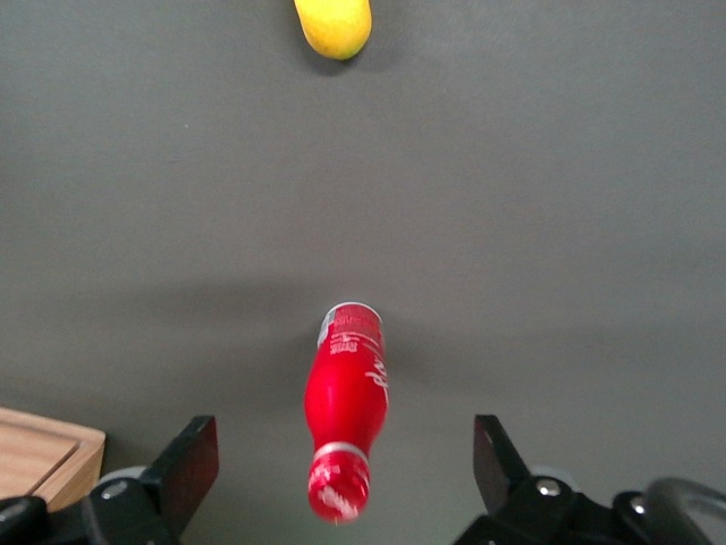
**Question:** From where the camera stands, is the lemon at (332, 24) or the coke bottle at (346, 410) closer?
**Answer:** The coke bottle.

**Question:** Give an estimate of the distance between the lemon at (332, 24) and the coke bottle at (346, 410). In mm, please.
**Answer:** 227 mm.

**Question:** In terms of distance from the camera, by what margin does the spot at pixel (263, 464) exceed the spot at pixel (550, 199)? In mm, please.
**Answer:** 54 mm.

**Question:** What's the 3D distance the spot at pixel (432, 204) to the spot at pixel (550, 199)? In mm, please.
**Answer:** 91 mm.

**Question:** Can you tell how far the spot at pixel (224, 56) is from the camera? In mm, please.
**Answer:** 305 mm.

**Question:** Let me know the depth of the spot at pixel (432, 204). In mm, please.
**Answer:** 335 mm.

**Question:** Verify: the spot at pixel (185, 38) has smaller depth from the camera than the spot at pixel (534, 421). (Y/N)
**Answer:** Y.

